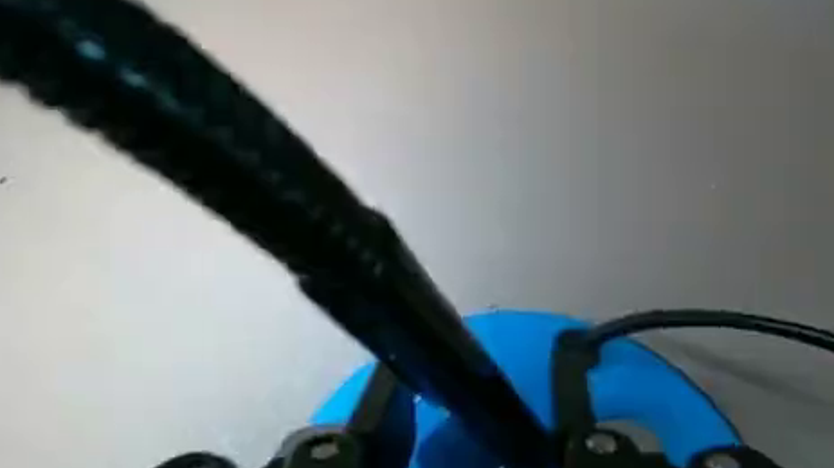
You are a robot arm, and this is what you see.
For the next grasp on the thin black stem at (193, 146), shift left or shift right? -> left
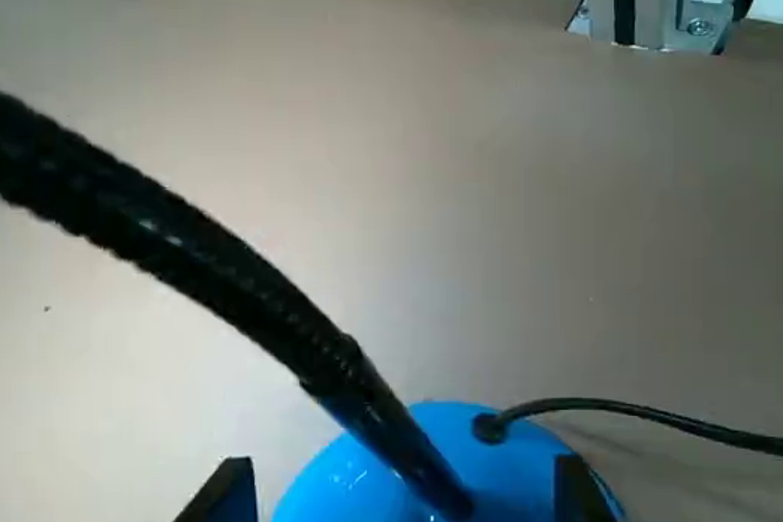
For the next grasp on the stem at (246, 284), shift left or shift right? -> left
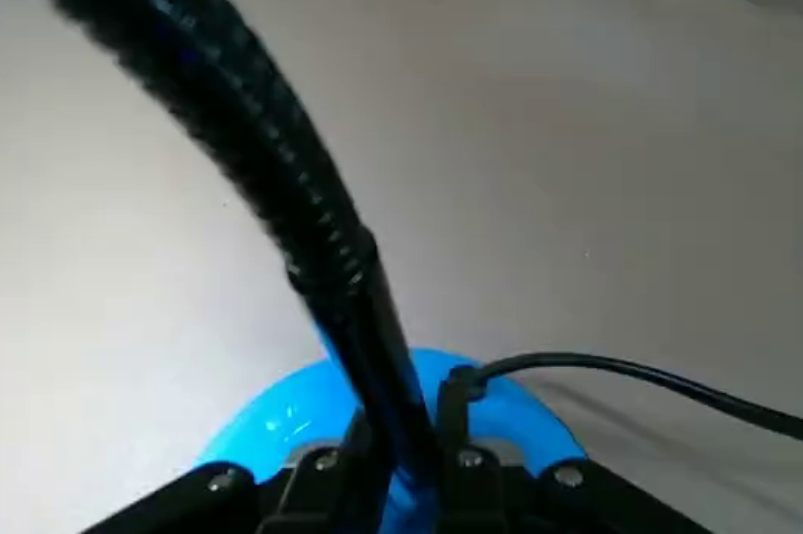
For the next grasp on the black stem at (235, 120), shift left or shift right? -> left
